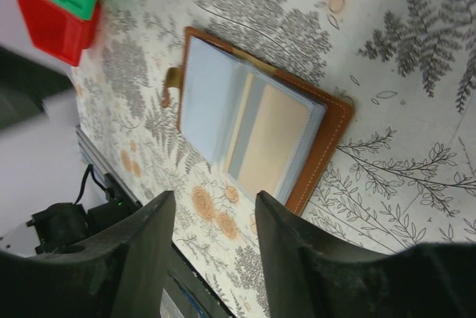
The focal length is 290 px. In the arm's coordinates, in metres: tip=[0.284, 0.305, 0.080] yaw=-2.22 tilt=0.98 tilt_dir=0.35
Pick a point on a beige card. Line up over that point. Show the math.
Beige card: at (283, 114)
Going straight down, the gripper lands at: (290, 165)
Offset right in the image ≈ -0.008 m
Offset up in the image ≈ 0.033 m
Image right, in the arm's axes = (cos(yaw), sin(yaw)) = (cos(-2.22), sin(-2.22)) = (-0.605, -0.797)
Image up, in the arm's axes = (-sin(yaw), cos(yaw)) = (0.797, -0.605)
Move = offset right * image right + offset up * image up = -0.008 * (-0.605, -0.797) + 0.033 * (0.797, -0.605) = (0.031, -0.014) m
New position = tip + move = (0.284, 0.305) + (0.031, -0.014) = (0.315, 0.291) m
Distance to move = sqrt(0.031^2 + (-0.014)^2) = 0.034 m
Lined up already (within 0.02 m)? 0.034 >= 0.02, so no
